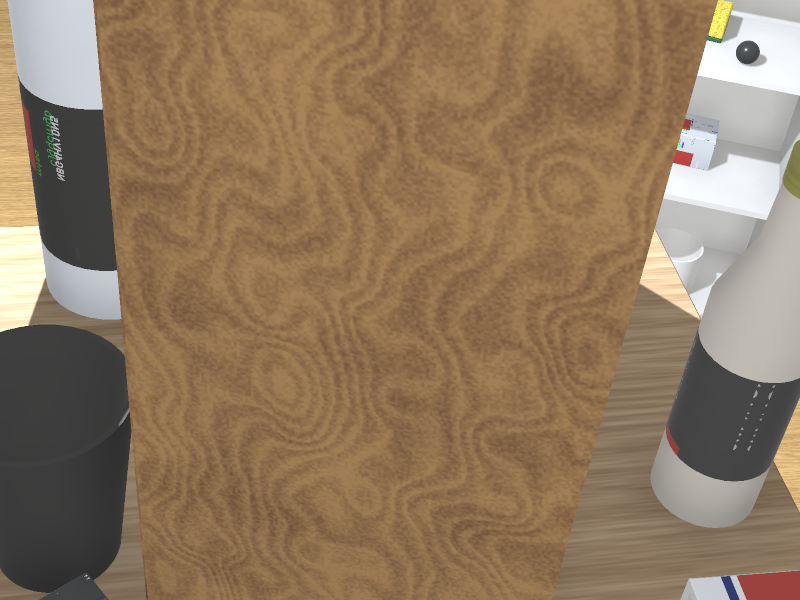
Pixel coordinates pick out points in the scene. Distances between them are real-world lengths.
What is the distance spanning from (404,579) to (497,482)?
81 millimetres

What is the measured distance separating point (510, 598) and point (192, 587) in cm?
15.3

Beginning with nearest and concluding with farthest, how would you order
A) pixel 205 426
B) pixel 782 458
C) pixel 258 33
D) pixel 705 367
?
pixel 258 33
pixel 205 426
pixel 705 367
pixel 782 458

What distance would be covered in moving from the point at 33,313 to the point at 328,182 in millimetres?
431

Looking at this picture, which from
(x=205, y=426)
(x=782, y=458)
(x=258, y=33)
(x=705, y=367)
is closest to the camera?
(x=258, y=33)

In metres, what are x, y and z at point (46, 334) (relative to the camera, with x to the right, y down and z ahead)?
(-0.173, 0.017, 0.612)

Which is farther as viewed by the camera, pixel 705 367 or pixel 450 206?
pixel 705 367

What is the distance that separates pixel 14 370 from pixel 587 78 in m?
0.373

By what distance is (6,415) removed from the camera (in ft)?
2.063

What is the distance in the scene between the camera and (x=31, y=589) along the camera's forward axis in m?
0.629

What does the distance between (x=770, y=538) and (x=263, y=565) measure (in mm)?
303

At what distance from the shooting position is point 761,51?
1.771 metres

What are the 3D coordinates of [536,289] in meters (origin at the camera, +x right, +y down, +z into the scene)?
(0.044, -0.003, 0.406)

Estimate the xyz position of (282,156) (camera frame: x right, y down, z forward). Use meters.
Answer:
(-0.038, -0.046, 0.401)

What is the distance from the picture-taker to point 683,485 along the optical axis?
2.246 ft

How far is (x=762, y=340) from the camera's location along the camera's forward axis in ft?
1.983

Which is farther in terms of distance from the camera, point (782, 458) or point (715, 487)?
point (782, 458)

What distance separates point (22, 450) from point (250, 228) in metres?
0.283

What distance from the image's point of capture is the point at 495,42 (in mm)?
354

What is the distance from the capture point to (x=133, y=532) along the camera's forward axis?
2.170 ft

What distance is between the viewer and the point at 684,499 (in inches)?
27.14

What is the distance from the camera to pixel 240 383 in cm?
47.6

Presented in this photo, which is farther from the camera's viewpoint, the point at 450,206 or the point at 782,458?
the point at 782,458
